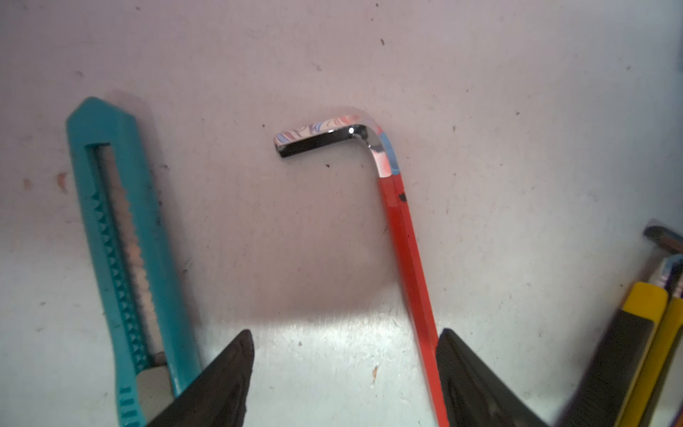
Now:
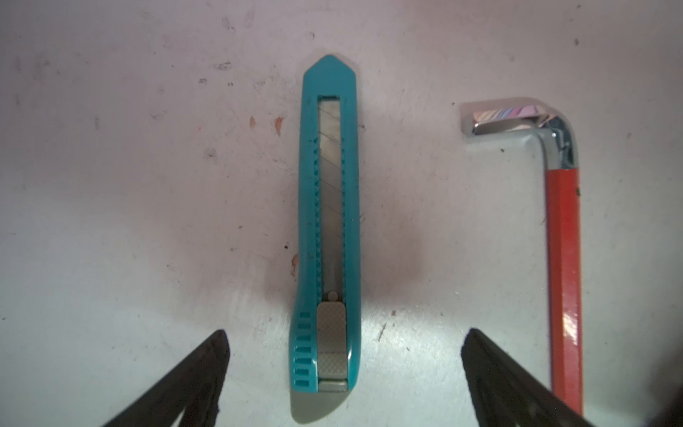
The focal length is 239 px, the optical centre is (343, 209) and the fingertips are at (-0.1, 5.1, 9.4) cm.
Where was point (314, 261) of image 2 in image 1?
[122, 330]
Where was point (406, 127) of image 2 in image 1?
[216, 159]
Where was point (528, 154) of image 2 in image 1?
[355, 165]
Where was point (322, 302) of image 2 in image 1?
[143, 371]
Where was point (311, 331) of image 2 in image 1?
[135, 405]
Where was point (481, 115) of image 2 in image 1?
[288, 134]
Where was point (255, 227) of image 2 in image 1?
[61, 300]
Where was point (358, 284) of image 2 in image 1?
[188, 338]
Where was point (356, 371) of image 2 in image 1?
out of view
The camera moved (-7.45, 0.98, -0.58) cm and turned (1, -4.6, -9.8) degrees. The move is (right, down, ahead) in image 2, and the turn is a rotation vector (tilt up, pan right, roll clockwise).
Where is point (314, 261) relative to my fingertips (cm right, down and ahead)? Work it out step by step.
Match in image 1: (122, 330)
Lens distortion: small
Without the rotation = (122, 330) rotated by (-1, 4.6, 9.8) degrees = (138, 291)
Shift in x = 138 − 314 = -176 px
Pixels from centre = 138 − 343 = -205 px
Depth = (focal length × move right − pixels from centre × move ahead) ÷ shift = (239 × (-7.45) − (-205) × (-0.58)) ÷ (-176) = (-1780.55 − 118.9) ÷ (-176) = -1899.45 ÷ (-176) = 10.8 cm
Right of the camera ≈ -1.3 cm
Down from the camera ≈ 2.2 cm
Offset = (right, down, depth) − fingertips = (-1.3, 2.2, 10.8) − (-0.1, 5.1, 9.4) = (-1.2, -2.9, 1.4) cm
Would the fingertips close on that exact spot? no
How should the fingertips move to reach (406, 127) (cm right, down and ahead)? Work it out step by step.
Match in image 1: (216, 159)
Lens distortion: small
Without the rotation = (216, 159) rotated by (-1, 4.6, 9.8) degrees = (249, 147)
Shift in x = 249 − 406 = -157 px
Pixels from centre = 249 − 343 = -94 px
Depth = (focal length × move right − pixels from centre × move ahead) ÷ shift = (239 × (-7.45) − (-94) × (-0.58)) ÷ (-157) = (-1780.55 − 54.52) ÷ (-157) = -1835.07 ÷ (-157) = 11.7 cm
Right of the camera ≈ 3.1 cm
Down from the camera ≈ -3.7 cm
Offset = (right, down, depth) − fingertips = (3.1, -3.7, 11.7) − (-0.1, 5.1, 9.4) = (3.2, -8.8, 2.3) cm
Would the fingertips close on that exact spot? no
